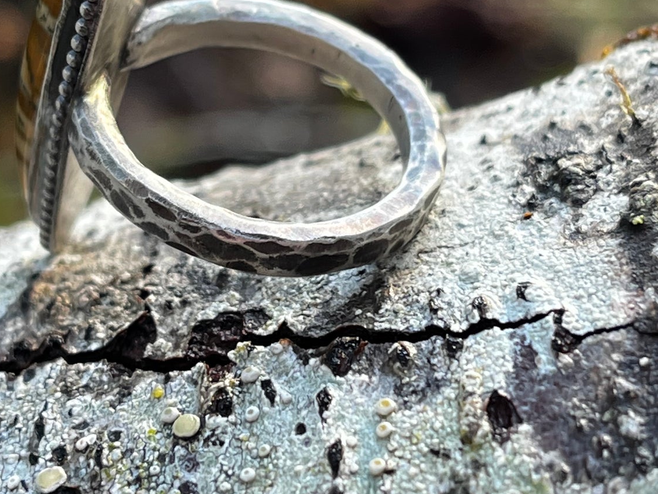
Q: Can I get the width of the hammered silver band seen at [239, 228]?
A: 0.9 inches.
Q: distance the hammered silver band seen at [239, 228] and the beaded silver border seen at [81, 41]
A: 0.6 inches.
